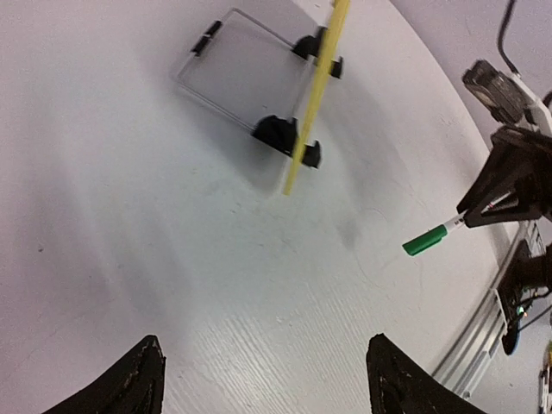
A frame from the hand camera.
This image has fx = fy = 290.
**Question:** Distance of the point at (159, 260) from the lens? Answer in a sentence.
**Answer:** The camera is 223 mm from the point at (159, 260).

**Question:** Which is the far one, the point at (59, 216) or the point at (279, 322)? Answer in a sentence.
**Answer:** The point at (279, 322) sits farther back.

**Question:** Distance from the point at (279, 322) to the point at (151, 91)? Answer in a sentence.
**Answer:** That's roughly 250 mm.

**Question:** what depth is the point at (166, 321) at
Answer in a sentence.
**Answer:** It's roughly 211 mm from the lens.

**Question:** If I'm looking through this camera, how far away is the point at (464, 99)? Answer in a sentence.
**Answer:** It's 547 mm away.

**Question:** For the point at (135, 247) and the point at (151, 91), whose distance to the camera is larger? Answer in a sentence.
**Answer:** I'd go with the point at (151, 91).

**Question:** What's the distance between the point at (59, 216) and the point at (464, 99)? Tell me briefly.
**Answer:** ~755 mm

